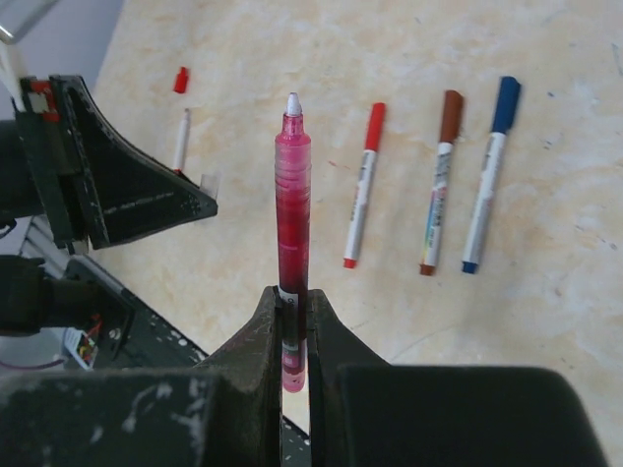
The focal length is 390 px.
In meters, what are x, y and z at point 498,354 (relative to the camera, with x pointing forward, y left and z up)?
(0.250, -0.123, -0.079)

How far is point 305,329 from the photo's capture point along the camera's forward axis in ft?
0.321

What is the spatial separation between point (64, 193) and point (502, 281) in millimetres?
277

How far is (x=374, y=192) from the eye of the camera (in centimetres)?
32.3

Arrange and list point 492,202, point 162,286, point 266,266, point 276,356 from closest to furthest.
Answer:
1. point 276,356
2. point 492,202
3. point 266,266
4. point 162,286

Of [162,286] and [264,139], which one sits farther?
[162,286]

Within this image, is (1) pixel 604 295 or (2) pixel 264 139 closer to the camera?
(1) pixel 604 295

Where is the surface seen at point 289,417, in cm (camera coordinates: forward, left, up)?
(6.6, 0.4, -3.2)

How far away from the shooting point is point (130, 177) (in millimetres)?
238

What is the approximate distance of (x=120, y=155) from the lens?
0.229 metres

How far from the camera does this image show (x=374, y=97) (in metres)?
0.339

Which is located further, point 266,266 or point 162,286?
point 162,286

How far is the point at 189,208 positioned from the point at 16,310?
300 millimetres

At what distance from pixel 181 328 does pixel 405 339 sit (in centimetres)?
26.1

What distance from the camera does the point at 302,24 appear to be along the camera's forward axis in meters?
0.406

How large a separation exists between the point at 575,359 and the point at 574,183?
10.9 cm

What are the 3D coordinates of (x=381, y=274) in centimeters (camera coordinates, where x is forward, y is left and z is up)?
(30.7, -5.5, -3.3)

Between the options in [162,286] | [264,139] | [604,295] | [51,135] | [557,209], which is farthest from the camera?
[162,286]

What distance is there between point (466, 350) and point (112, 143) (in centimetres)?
26.1

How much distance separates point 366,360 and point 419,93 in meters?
0.286

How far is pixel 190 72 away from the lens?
508mm

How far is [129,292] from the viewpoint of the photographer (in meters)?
0.498

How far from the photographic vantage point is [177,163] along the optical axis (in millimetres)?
479
